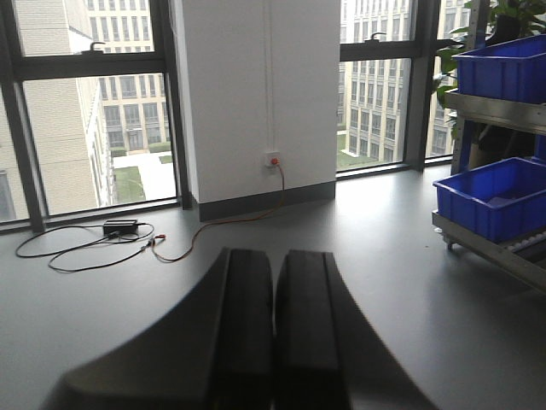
Find the real distance, not the image one, between the surface at 342,67 and the surface at 32,40.
(A) 6.0 ft (B) 2.8 ft
A
Is it more than 20 ft from the camera to the surface at 342,67?
(A) No (B) Yes
A
distance from camera to the surface at 32,40?
(A) 7.1 ft (B) 10.8 ft (C) 4.7 ft (D) 16.6 ft
A
Guess how far the surface at 276,169 is from the lens.
(A) 15.1 ft (B) 4.5 ft (C) 8.3 ft (D) 27.4 ft
C
